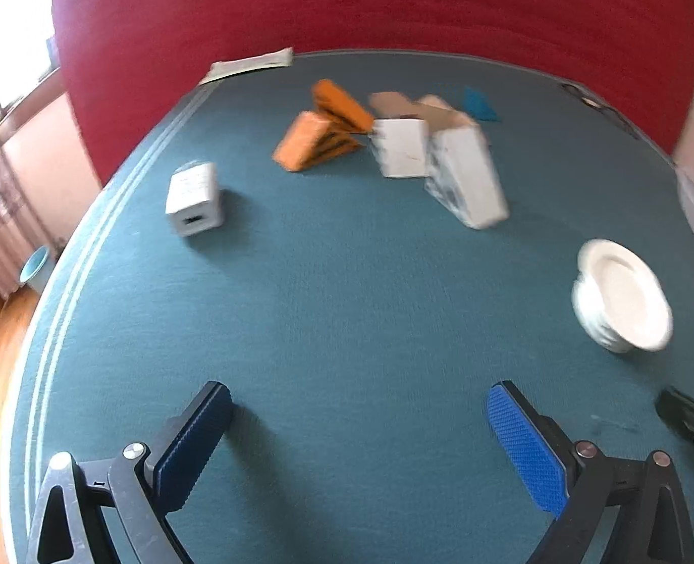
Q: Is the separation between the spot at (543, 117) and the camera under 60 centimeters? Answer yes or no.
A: yes
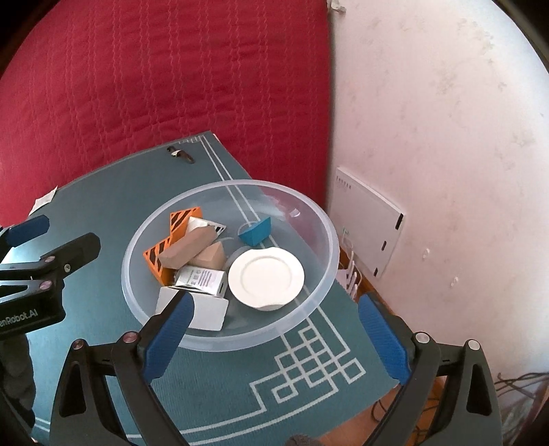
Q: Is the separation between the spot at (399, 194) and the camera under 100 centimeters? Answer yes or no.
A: yes
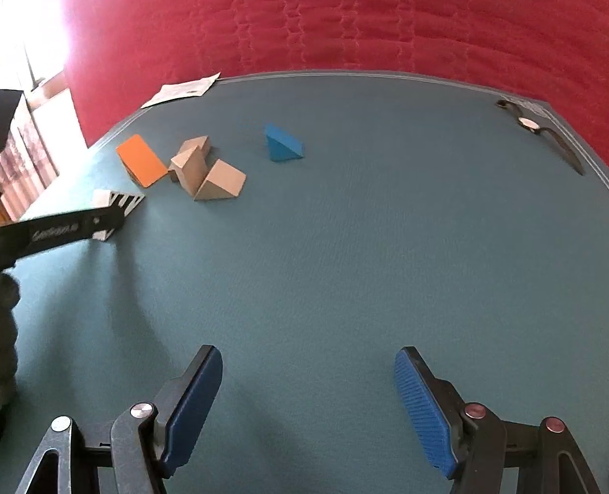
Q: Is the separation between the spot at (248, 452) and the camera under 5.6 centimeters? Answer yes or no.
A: no
